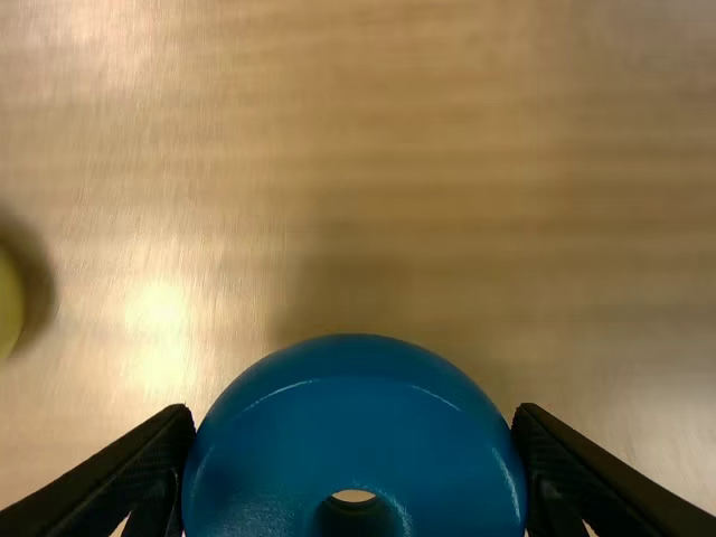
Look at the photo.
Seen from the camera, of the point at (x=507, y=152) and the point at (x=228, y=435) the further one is the point at (x=507, y=152).
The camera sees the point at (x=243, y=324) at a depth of 12.3 cm.
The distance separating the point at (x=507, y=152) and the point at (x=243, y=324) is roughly 8.5 cm.
